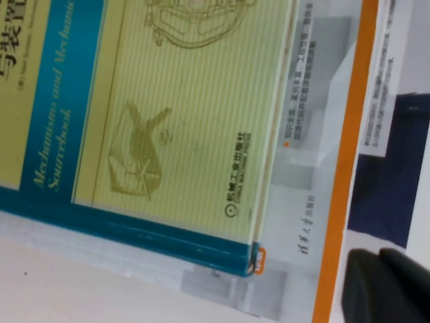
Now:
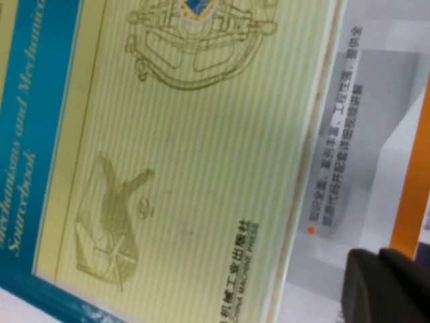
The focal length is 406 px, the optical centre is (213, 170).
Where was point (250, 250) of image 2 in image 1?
[246, 152]
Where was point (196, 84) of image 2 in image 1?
[200, 43]
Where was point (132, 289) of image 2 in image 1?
[158, 197]
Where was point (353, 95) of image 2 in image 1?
[310, 48]
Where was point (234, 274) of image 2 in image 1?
[236, 171]
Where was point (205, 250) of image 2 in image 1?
[214, 159]
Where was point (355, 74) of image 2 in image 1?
[310, 35]
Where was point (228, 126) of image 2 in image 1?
[226, 70]
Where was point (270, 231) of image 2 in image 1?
[259, 137]
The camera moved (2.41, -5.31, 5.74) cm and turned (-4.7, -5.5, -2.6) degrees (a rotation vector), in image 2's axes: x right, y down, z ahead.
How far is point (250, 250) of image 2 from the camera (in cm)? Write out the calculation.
Same point in image 1: (246, 152)
Lens distortion: small
Without the rotation = (246, 152) rotated by (4.7, 5.5, 2.6) degrees = (288, 120)
Disparity in y = 120 - 250 = -130 px
Pixels from centre = 120 - 170 = -50 px
Depth = (focal length · move down - pixels from centre · move ahead) / disparity = (406 · (-5.31) - (-50) · 5.74) / (-130) = (-2155.86 - (-287)) / (-130) = -1868.86 / (-130) = 14.4 cm
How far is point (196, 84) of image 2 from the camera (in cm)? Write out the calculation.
Same point in image 1: (200, 43)
Lens distortion: small
Without the rotation = (200, 43) rotated by (4.7, 5.5, 2.6) degrees = (246, 5)
Disparity in y = 5 - 84 = -79 px
Pixels from centre = 5 - 170 = -165 px
Depth = (focal length · move down - pixels from centre · move ahead) / disparity = (406 · (-5.31) - (-165) · 5.74) / (-79) = (-2155.86 - (-947.1)) / (-79) = -1208.76 / (-79) = 15.3 cm
